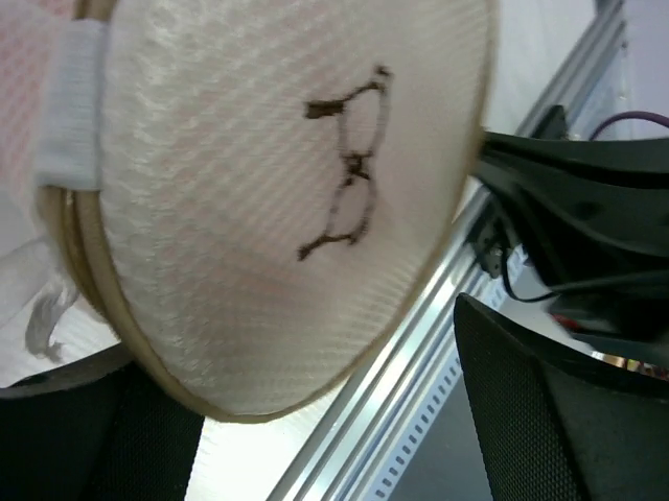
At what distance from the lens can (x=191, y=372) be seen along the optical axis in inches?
3.59

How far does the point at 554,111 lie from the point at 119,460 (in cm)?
49.1

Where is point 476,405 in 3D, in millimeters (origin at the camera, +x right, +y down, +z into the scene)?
(41, 47, 124)

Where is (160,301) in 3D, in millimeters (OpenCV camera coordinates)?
(-35, 9, 78)

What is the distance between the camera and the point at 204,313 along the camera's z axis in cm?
8.9

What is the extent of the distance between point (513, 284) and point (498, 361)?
0.390m

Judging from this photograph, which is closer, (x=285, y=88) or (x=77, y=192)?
(x=77, y=192)

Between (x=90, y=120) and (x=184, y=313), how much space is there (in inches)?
1.58

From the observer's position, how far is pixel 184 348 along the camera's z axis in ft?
0.286

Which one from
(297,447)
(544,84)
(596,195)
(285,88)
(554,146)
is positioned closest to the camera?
(285,88)

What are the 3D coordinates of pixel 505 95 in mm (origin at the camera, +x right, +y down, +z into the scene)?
(154, -147, 380)

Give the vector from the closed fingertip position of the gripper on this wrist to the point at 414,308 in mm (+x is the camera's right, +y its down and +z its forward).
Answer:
(65, 29, 201)

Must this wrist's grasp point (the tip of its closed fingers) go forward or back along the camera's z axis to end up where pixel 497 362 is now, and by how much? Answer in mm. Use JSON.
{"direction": "back", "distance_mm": 42}

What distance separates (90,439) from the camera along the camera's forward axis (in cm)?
7.1

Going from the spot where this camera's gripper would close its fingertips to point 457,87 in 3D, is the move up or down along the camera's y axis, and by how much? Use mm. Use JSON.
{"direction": "up", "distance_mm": 78}

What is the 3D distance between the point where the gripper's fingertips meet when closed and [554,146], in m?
0.107

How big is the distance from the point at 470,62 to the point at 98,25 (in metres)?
0.128

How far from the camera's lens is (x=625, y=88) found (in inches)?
22.77

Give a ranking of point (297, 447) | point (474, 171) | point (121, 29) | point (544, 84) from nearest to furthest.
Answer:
point (121, 29), point (474, 171), point (297, 447), point (544, 84)

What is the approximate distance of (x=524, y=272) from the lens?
47.5 centimetres

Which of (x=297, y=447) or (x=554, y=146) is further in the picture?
(x=297, y=447)

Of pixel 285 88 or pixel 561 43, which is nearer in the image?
pixel 285 88

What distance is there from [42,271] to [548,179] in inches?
8.12

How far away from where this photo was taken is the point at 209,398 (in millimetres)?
99

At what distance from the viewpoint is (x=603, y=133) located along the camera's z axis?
1.846 feet

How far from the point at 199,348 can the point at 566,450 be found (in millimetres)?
76

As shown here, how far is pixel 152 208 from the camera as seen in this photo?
70 millimetres
